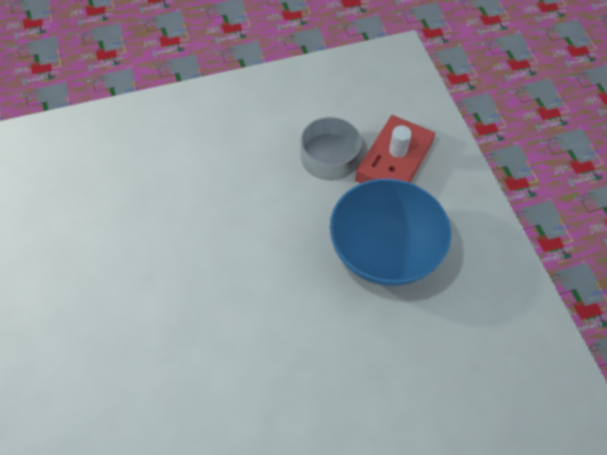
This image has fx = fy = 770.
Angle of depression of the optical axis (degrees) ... 59
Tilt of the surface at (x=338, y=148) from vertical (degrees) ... 90
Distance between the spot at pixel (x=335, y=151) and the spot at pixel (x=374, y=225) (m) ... 0.124
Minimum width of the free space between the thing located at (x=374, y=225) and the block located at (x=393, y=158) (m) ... 0.015
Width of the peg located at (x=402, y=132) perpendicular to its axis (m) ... 0.022
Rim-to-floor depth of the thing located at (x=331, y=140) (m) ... 0.031
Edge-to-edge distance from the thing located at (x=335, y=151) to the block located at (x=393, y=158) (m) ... 0.008
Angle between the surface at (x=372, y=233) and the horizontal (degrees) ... 5
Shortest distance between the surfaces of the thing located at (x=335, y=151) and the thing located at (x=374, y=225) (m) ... 0.049
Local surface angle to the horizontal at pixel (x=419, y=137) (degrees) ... 0
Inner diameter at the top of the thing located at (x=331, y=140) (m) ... 0.072
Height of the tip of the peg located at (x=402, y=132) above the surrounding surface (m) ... 0.036
